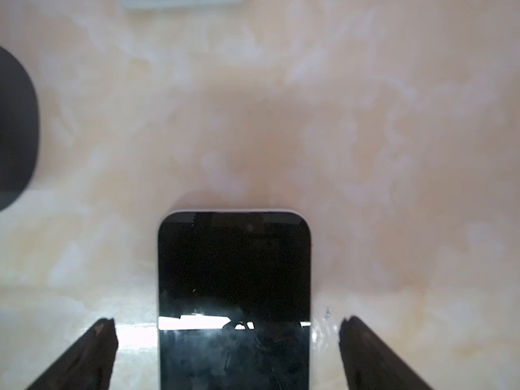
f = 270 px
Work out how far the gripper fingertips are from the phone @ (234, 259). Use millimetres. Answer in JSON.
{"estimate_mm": 33}
